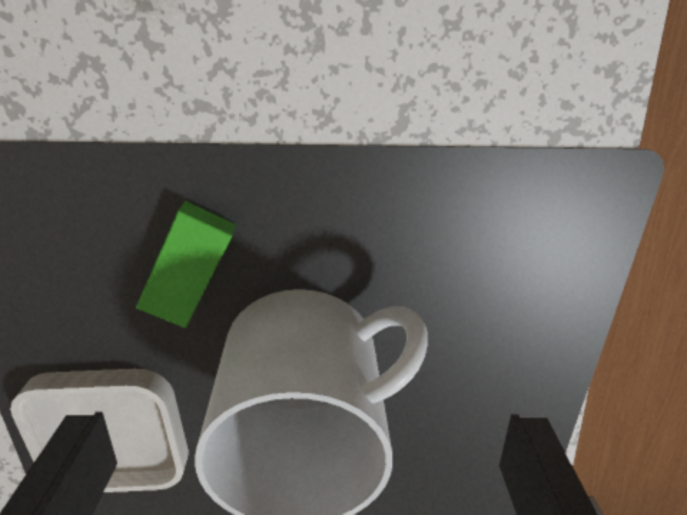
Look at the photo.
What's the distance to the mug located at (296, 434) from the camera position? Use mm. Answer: Looking through the camera, the mug located at (296, 434) is about 291 millimetres away.
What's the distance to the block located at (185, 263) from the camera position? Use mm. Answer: Looking through the camera, the block located at (185, 263) is about 245 millimetres away.
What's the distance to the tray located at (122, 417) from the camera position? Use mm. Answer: Looking through the camera, the tray located at (122, 417) is about 308 millimetres away.
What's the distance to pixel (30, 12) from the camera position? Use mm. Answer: Looking through the camera, pixel (30, 12) is about 204 millimetres away.
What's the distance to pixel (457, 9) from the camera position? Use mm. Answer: Looking through the camera, pixel (457, 9) is about 213 millimetres away.
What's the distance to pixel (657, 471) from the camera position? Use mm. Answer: Looking through the camera, pixel (657, 471) is about 1646 millimetres away.
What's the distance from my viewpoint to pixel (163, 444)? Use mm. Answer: From the look of it, pixel (163, 444) is 321 millimetres from the camera.
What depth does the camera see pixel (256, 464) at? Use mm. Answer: The scene depth at pixel (256, 464) is 263 millimetres.
